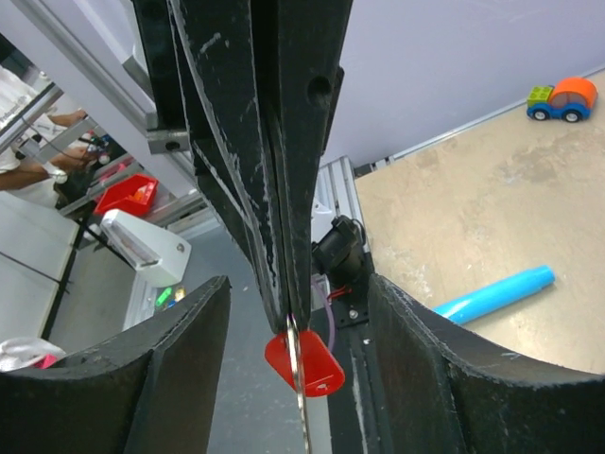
Not the length, the width: how wide is the toy car? Round it. Tell me briefly.
Around 6 centimetres across.
